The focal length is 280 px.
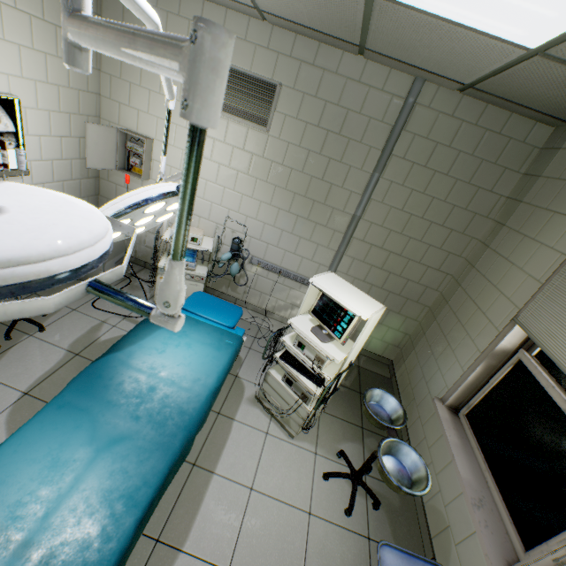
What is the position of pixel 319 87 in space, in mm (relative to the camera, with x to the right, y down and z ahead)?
(385, -2055, 2969)

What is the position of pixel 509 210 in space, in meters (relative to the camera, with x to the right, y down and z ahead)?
(2.33, -0.74, 2.91)

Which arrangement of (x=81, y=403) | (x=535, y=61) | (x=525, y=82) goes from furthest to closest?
(x=525, y=82), (x=535, y=61), (x=81, y=403)

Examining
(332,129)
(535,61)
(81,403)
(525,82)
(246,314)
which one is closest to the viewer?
(81,403)

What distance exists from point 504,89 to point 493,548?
328cm

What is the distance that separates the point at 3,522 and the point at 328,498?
7.07 ft

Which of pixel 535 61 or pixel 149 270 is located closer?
pixel 535 61

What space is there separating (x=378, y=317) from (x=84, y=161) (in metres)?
3.96

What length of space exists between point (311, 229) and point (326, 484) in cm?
270

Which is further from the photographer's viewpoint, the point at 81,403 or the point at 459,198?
the point at 459,198

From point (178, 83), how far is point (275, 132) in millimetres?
1233

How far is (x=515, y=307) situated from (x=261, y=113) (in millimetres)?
3134

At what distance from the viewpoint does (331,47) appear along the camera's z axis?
281cm

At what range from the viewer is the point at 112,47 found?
0.55 meters

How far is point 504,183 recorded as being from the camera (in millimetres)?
3006

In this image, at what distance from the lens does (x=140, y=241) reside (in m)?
4.21

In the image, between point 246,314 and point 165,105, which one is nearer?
point 165,105

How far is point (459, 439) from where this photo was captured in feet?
7.95

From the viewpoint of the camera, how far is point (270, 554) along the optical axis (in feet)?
6.43

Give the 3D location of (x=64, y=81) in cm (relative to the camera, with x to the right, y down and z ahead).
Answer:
(-230, -211, 297)

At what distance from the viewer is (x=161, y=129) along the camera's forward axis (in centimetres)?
347

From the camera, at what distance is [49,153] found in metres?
3.12

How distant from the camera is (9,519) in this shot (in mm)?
1099
